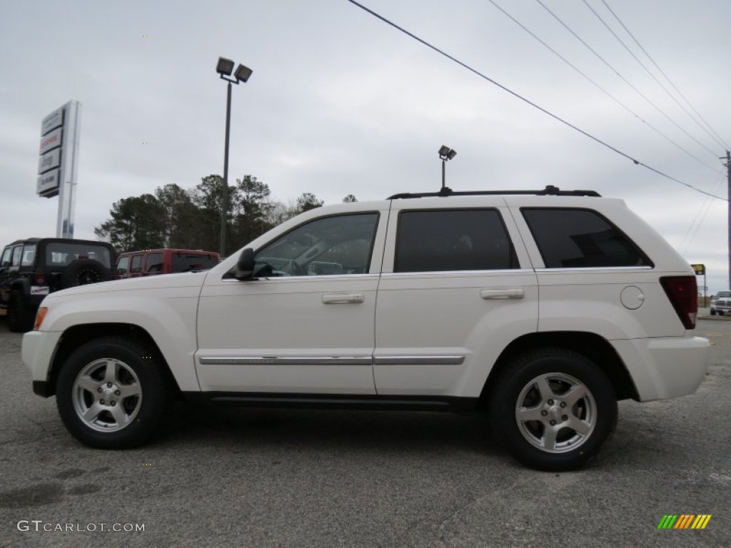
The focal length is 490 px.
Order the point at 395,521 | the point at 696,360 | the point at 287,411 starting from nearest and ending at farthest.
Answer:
1. the point at 395,521
2. the point at 696,360
3. the point at 287,411

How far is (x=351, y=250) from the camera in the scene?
139 inches

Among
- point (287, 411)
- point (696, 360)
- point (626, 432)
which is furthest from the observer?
point (287, 411)

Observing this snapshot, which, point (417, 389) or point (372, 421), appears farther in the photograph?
point (372, 421)

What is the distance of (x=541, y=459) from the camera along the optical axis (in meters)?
3.17

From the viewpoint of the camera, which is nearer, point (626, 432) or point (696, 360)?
point (696, 360)

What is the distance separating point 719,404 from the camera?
5078 mm

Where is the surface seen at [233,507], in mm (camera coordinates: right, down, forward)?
(-735, 1297, 2703)

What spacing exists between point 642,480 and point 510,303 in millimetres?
1373

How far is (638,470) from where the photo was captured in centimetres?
324

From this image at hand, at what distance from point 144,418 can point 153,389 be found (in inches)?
8.5

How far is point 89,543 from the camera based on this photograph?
2.36m

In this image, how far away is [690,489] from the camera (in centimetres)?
296

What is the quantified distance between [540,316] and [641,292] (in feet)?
2.21

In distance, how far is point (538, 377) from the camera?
125 inches

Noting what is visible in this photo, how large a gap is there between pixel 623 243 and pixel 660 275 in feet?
0.99

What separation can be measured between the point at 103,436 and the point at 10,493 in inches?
28.0

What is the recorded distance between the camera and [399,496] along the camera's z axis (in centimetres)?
285

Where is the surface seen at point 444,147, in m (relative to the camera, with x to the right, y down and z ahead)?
(2.68, -4.30, 16.55)

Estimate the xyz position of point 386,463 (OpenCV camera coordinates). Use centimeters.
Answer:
(14, 130, 335)

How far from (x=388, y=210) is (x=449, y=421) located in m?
2.08

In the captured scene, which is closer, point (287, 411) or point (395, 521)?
point (395, 521)

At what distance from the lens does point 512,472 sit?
3.21 metres
